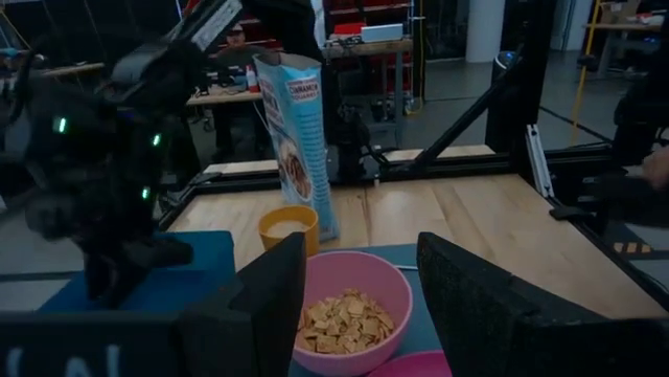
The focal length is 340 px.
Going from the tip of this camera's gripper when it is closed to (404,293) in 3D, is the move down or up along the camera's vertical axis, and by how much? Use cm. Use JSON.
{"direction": "down", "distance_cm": 8.9}

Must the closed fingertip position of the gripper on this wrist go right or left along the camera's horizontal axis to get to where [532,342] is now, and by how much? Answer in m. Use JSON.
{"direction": "right", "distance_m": 0.022}

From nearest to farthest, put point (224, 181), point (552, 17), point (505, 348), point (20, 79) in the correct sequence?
point (505, 348) → point (20, 79) → point (552, 17) → point (224, 181)

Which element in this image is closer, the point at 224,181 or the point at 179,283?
the point at 179,283

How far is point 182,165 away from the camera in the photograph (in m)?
3.01

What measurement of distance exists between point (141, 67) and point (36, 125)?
10.5 cm

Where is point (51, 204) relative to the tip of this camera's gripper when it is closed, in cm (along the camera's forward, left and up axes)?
(17.3, 25.1, 0.8)

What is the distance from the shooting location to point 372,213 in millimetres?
638

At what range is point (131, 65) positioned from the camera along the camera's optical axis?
335 millimetres

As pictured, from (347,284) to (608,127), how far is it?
12.045 ft

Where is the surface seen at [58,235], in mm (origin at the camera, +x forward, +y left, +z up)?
(292, 243, -37)

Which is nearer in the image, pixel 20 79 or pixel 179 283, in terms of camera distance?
pixel 20 79

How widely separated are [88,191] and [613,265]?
2.072 ft

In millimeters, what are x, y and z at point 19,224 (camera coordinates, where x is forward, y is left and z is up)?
(2648, 2508, -256)

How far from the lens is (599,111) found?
346.2cm

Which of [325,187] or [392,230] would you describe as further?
[392,230]

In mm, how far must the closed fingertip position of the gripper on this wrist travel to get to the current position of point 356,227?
491

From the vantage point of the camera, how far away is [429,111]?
13.312 ft

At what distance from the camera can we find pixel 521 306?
0.06m

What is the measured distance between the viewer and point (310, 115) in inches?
18.05

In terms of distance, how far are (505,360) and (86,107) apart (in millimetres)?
366

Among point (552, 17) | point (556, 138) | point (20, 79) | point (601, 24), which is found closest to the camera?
point (20, 79)

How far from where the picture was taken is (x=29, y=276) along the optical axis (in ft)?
6.60

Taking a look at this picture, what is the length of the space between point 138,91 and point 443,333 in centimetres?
35.1

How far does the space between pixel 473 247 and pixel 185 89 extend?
45.0 cm

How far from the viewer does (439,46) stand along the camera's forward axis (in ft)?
16.20

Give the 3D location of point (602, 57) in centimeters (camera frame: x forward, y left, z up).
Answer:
(431.0, -342.2, 173.6)
